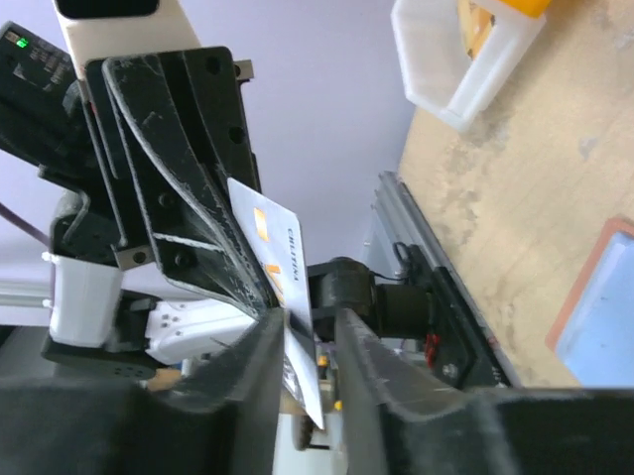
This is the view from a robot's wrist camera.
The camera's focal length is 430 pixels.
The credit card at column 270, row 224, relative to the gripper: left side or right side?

left

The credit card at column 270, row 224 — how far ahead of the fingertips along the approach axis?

2.0 cm

